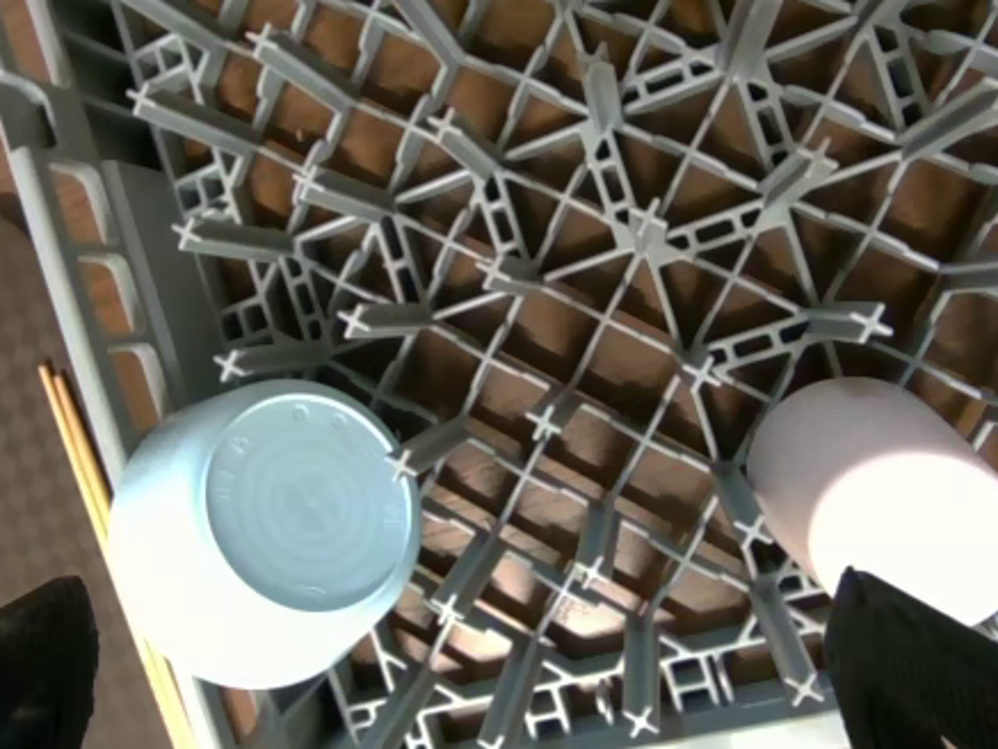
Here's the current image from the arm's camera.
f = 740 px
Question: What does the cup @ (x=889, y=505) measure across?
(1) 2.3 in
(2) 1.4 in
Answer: 1

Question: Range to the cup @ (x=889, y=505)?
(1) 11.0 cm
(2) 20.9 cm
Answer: 2

